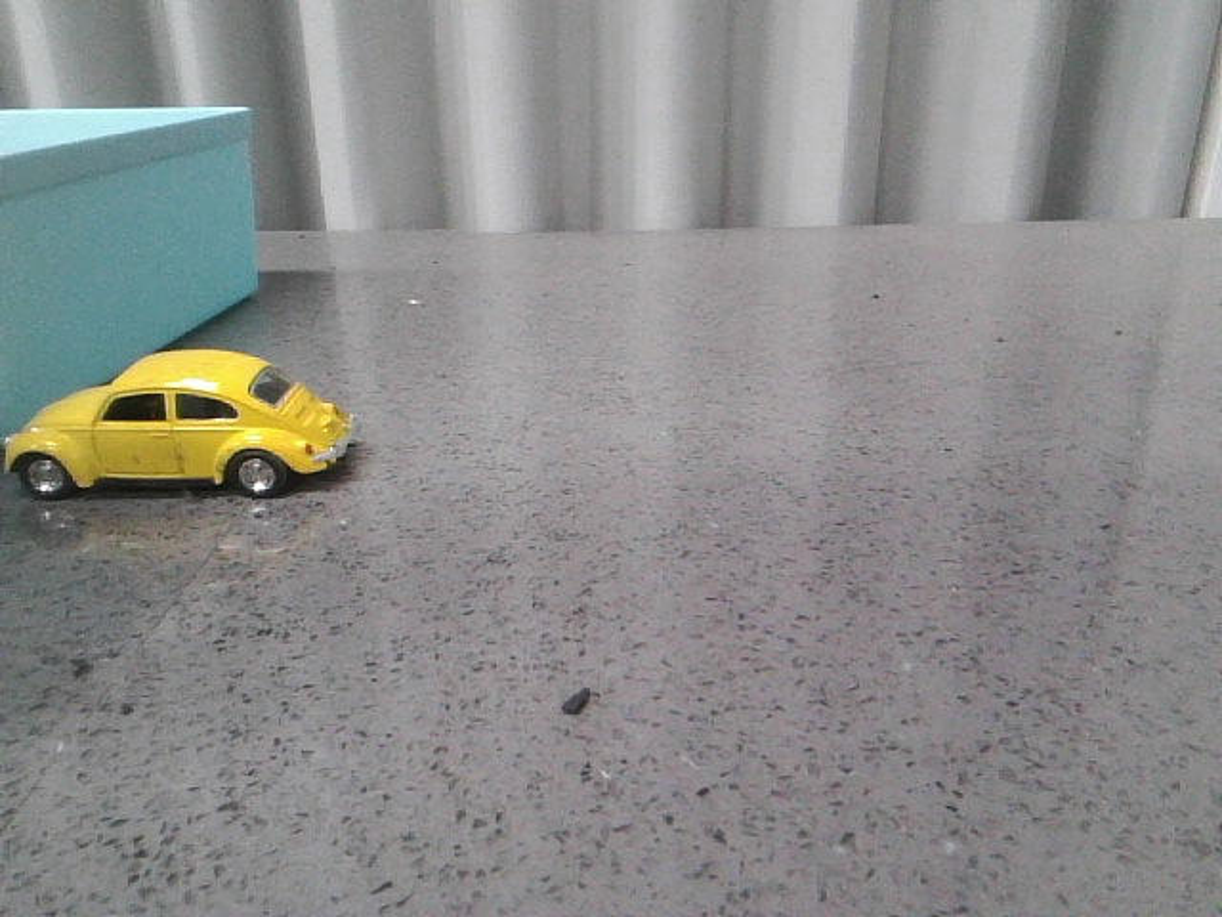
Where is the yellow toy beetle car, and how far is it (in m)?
(184, 415), 0.301 m
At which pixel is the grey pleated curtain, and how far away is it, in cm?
(367, 113), 70.8 cm
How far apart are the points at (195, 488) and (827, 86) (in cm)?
55.5
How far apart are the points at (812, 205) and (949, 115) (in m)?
0.132
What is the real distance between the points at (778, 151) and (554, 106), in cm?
17.8
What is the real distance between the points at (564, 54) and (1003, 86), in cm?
32.9
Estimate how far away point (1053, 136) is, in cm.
78.5
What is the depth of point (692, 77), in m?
0.689
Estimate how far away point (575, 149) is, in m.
0.761
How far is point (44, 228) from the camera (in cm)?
35.6
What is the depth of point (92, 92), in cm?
70.7
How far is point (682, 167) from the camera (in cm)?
70.8
